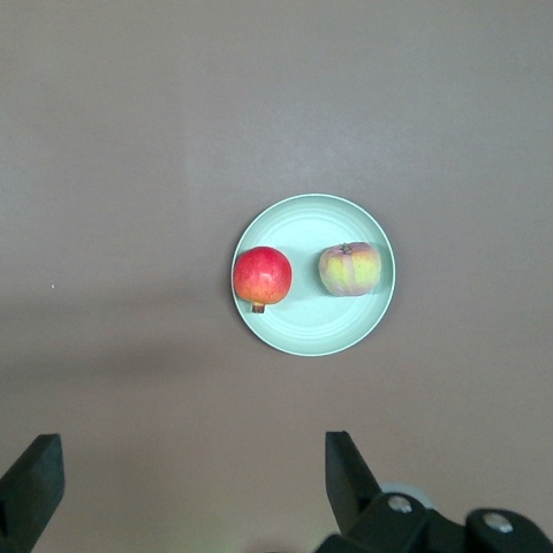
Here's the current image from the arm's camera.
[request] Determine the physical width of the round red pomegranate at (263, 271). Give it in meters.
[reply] 0.08 m
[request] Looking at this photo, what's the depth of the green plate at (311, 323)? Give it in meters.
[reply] 0.64 m
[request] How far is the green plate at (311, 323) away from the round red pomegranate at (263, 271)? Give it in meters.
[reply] 0.13 m
